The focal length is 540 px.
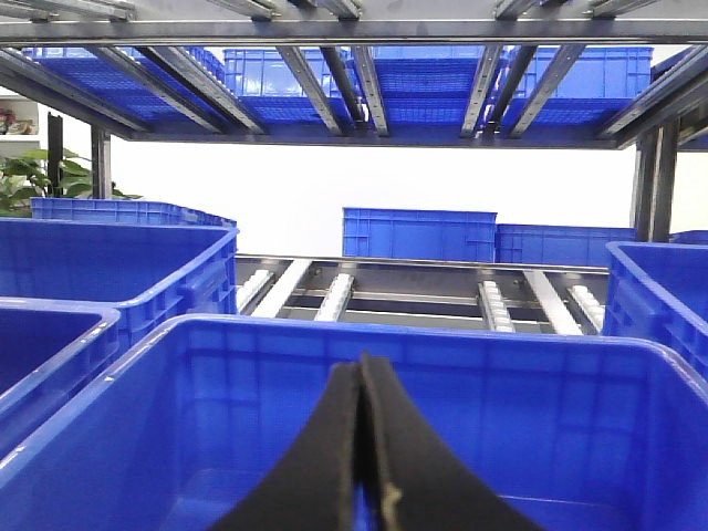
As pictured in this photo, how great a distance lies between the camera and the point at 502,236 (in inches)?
75.83

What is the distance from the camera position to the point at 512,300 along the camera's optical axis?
45.93 inches

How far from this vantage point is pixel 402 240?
1.60 metres

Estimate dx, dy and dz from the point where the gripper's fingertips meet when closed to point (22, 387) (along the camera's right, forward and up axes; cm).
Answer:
(-23.1, 26.5, -6.2)

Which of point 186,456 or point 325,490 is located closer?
point 325,490

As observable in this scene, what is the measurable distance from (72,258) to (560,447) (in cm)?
75.2

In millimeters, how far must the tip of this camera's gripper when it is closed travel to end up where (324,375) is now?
385

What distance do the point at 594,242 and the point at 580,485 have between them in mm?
1571

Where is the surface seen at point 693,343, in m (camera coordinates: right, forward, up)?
(0.316, 0.507, -0.083)

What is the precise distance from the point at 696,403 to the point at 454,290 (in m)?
0.80

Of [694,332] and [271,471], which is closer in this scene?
[271,471]

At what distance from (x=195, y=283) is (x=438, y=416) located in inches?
12.94

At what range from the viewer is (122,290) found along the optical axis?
87.4 cm

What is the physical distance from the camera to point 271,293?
100.0 centimetres

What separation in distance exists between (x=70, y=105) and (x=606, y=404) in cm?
198.0

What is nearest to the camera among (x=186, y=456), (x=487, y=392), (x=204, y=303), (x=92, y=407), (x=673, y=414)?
(x=92, y=407)

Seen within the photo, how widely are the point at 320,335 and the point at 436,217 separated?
1145 millimetres

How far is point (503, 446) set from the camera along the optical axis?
49.0 cm

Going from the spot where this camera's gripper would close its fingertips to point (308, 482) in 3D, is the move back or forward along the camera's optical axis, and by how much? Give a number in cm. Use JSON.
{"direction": "back", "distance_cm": 4.5}

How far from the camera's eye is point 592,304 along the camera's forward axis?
104.6cm

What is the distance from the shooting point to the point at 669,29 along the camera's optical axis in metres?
1.17

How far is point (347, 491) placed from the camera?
7.0 centimetres

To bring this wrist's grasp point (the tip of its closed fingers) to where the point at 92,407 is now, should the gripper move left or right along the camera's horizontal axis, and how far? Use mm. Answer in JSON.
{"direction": "left", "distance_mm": 175}

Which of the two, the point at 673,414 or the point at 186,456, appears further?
the point at 186,456

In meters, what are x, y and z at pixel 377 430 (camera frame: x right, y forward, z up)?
(0.004, 0.085, -0.028)

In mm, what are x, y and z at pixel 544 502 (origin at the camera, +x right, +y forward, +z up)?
(176, 499, -227)

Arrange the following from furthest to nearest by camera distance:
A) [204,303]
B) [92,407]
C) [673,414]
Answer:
1. [204,303]
2. [673,414]
3. [92,407]
